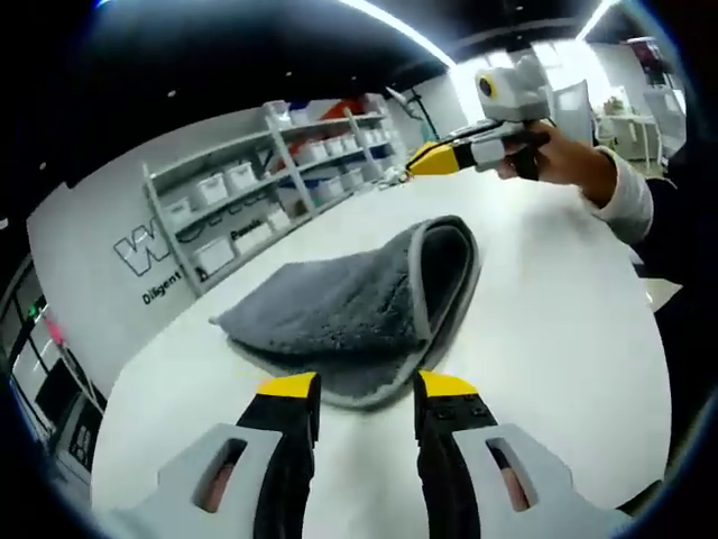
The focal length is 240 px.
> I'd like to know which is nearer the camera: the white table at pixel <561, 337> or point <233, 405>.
the white table at pixel <561, 337>
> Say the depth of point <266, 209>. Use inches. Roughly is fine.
113 in
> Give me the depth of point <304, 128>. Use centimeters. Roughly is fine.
277 cm
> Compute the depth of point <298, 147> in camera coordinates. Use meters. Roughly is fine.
3.25 m
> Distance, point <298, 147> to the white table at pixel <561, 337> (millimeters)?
3831 mm
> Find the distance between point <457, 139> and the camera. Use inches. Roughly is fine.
9 in
